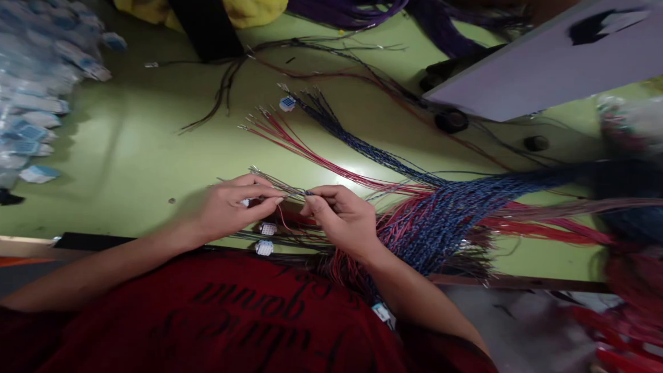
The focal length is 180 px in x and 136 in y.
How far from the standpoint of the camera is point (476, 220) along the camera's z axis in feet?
1.433

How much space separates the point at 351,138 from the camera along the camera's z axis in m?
0.344

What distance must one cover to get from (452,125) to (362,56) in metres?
0.291

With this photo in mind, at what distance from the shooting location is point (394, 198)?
1.246 feet

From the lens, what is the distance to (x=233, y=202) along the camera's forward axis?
0.176 m

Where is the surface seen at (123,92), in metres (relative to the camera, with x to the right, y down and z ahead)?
(-0.308, -0.187, 0.194)

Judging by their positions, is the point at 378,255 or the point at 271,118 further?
the point at 271,118

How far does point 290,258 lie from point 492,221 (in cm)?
44.3

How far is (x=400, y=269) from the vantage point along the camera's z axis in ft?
0.835

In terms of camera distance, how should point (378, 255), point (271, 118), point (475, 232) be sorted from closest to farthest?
point (378, 255) < point (271, 118) < point (475, 232)

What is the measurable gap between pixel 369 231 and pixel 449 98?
43.8cm

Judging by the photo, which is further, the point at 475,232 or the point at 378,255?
the point at 475,232

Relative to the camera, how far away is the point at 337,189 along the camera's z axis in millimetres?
210

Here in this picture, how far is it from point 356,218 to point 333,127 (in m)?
0.223

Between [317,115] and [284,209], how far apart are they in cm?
22.5

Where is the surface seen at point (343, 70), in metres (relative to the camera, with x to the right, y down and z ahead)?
(0.023, -0.303, 0.354)

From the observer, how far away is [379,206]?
36.2cm

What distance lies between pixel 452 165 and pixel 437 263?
306mm

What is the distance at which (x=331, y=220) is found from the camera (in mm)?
208

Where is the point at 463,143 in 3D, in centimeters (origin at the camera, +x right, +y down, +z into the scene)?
(29.7, -13.6, 50.2)

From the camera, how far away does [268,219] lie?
0.893 feet

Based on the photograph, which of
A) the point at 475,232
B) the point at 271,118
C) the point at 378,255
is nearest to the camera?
the point at 378,255
